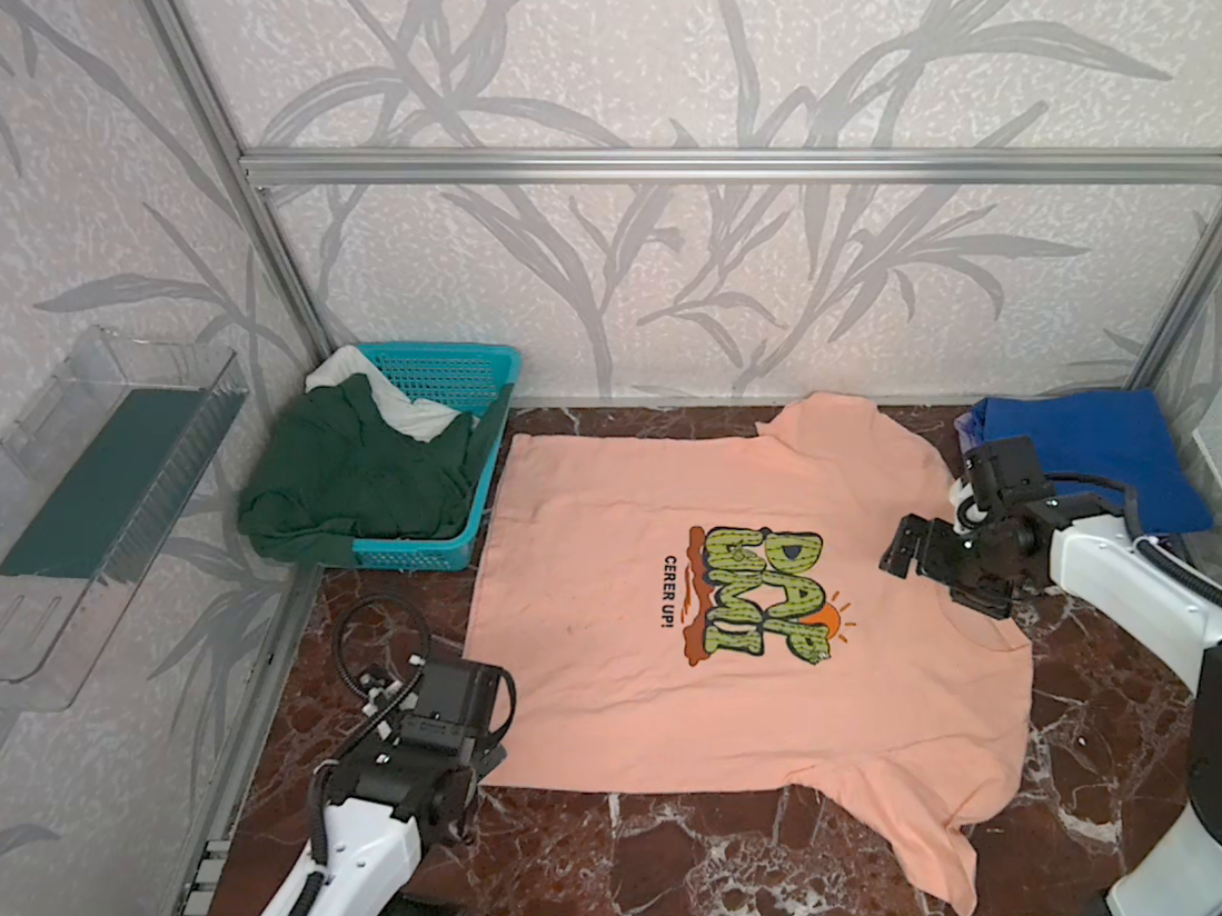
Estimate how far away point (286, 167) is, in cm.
96.1
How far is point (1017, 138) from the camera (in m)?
0.980
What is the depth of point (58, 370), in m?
0.721
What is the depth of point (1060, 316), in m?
1.180
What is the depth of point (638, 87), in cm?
92.1
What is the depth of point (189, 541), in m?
0.918
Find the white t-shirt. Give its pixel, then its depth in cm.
(423, 419), 121.0 cm
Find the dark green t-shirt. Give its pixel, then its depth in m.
(325, 474), 1.058 m
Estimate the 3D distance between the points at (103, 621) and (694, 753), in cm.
55.9
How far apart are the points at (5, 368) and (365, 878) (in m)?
0.522
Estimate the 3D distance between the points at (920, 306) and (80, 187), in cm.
97.3
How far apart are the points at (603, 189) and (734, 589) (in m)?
0.526
